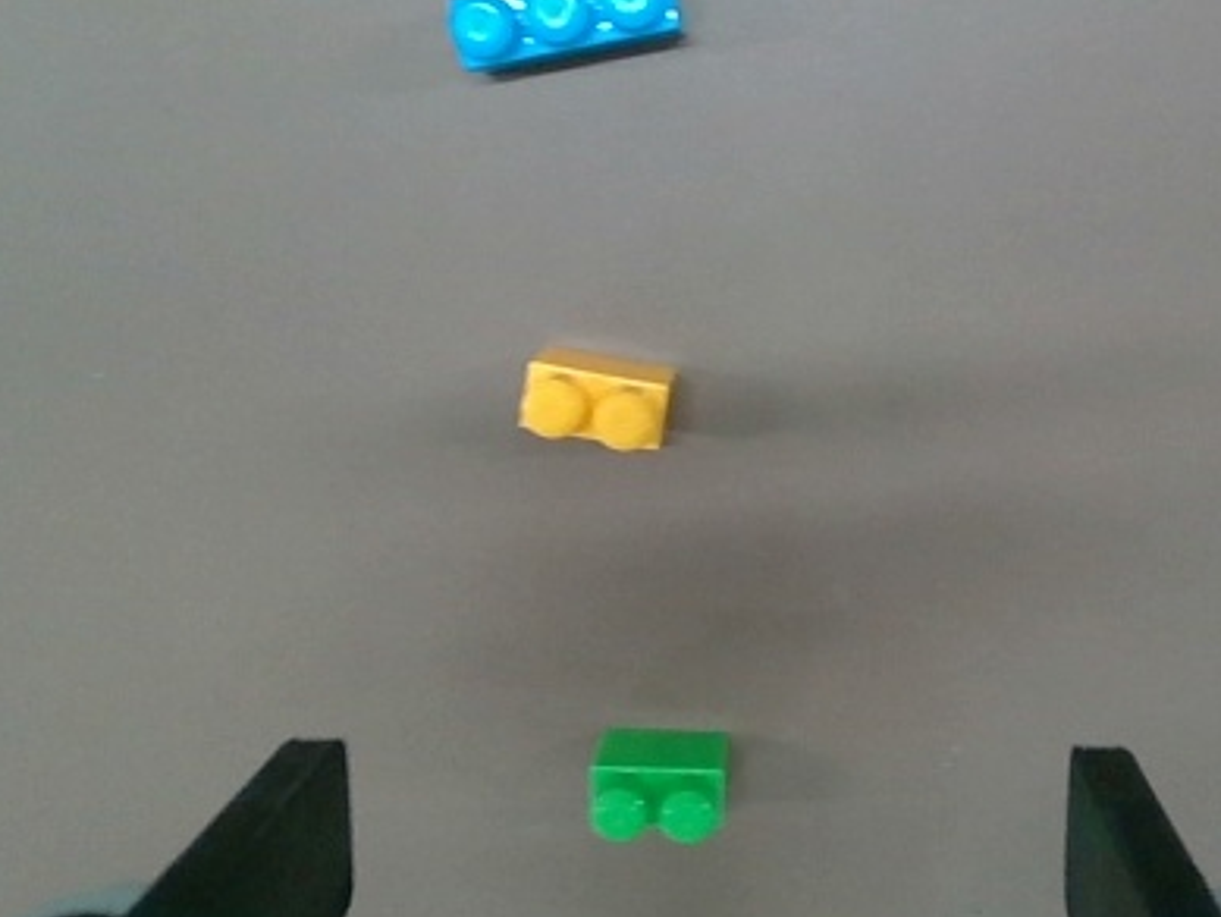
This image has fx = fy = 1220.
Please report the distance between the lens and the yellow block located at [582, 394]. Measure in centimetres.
54.2 cm.
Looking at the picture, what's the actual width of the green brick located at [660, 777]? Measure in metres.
0.063 m.
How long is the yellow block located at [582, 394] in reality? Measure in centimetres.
6.2 cm.
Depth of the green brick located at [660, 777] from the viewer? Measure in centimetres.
57.9 cm.
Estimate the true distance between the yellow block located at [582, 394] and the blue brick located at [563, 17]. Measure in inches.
6.4 in.
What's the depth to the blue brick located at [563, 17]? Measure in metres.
0.510 m.
